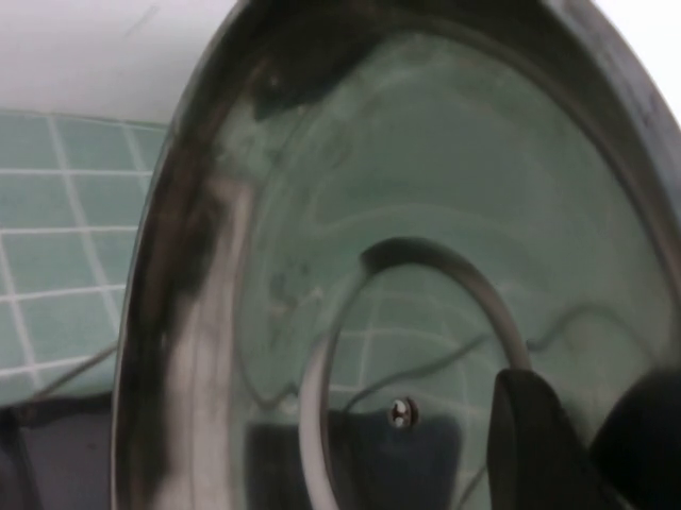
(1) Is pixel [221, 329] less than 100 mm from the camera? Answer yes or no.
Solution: no
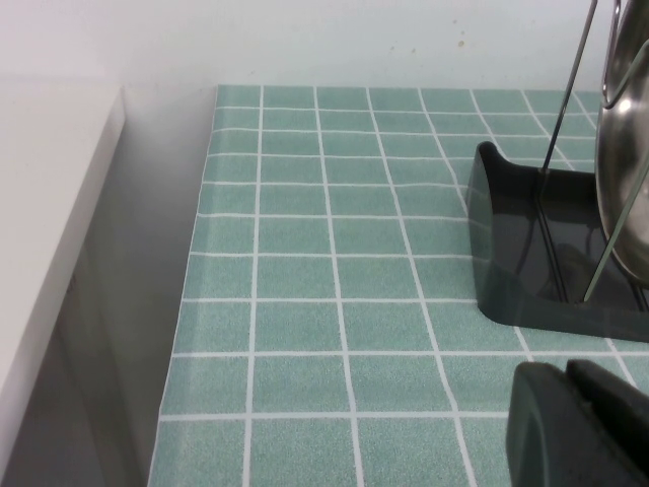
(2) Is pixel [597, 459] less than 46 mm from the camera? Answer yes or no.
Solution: no
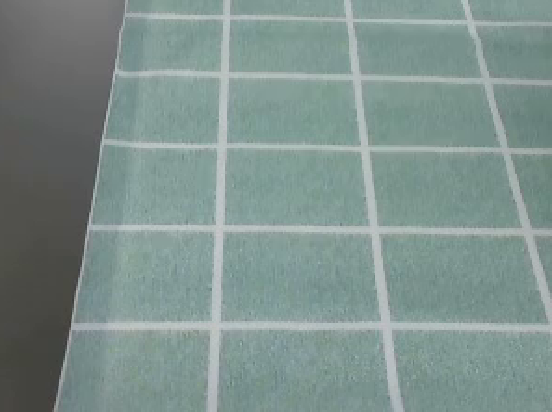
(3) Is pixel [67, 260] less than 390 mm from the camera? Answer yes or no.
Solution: no
